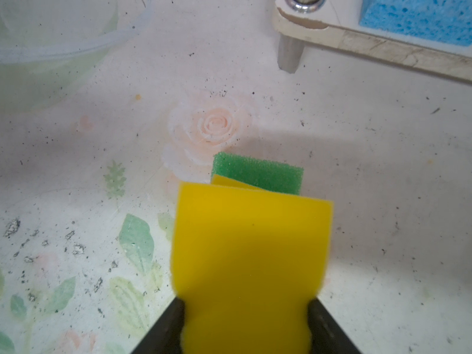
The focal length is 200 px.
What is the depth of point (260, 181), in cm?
14.8
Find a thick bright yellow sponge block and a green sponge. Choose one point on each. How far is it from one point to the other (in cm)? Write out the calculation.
Thick bright yellow sponge block: at (251, 244), depth ≈ 8.5 cm
Green sponge: at (273, 176), depth ≈ 14.8 cm
Gap across the image ≈ 3.5 cm
Depth gap = 14.8 - 8.5 = 6.3 cm
Straight-line distance = √(gap across the image² + depth gap²) = √(3.5² + 6.3²) = 7.2 cm
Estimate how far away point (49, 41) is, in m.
0.218
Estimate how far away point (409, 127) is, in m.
0.196
